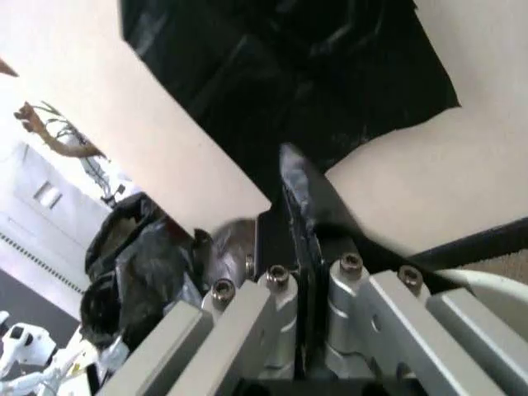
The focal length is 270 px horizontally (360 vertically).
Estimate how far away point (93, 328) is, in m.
0.812
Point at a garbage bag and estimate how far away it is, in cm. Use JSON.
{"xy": [316, 74], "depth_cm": 37.4}
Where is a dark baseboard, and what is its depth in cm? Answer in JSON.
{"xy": [505, 239], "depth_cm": 47.3}
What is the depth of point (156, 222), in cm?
88.2
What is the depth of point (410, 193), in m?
0.492
